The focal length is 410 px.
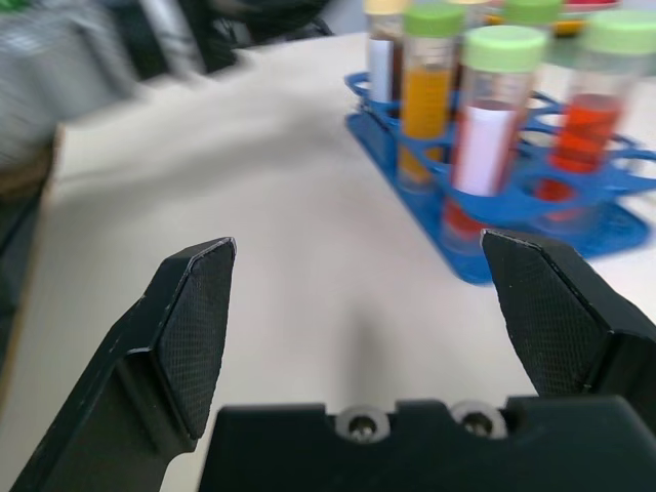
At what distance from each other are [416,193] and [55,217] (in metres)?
0.262

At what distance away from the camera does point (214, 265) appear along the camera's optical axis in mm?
88

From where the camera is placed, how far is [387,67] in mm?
293

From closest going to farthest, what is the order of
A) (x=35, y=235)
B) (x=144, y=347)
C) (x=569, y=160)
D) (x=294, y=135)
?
1. (x=144, y=347)
2. (x=569, y=160)
3. (x=35, y=235)
4. (x=294, y=135)

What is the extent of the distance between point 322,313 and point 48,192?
0.265 metres

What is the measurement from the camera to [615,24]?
17.3 centimetres

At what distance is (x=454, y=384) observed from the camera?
0.553 feet

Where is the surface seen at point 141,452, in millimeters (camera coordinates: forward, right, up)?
(63, -28, -33)

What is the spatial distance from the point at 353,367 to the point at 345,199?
0.456ft

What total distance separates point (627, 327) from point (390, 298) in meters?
0.152

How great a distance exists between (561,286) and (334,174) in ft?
0.828

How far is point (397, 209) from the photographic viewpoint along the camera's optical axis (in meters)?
0.274

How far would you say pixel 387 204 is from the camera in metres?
0.279

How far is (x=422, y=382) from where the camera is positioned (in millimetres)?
171

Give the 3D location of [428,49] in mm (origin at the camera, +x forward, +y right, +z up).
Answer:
(226, 60, 110)

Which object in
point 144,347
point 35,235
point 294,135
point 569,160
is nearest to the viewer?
point 144,347

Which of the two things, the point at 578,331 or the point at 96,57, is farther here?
the point at 96,57

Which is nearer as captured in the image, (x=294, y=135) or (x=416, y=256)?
(x=416, y=256)

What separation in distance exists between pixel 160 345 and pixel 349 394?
0.122 m

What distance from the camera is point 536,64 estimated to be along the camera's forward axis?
16.6 centimetres

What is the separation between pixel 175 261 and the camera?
78 mm

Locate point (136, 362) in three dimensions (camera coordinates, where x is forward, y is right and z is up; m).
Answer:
(0.060, -0.028, -0.018)
